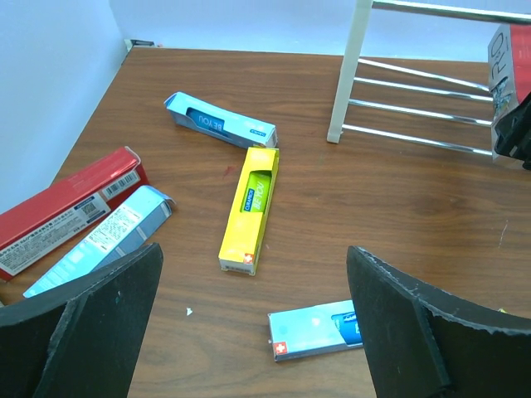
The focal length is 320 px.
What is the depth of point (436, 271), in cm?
35.6
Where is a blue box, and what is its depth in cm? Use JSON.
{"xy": [244, 132], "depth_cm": 42.9}
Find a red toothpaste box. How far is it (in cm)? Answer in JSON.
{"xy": [39, 224], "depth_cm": 34.1}
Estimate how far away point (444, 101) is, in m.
0.519
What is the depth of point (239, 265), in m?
0.337
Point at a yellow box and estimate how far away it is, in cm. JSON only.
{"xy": [246, 225], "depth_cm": 35.0}
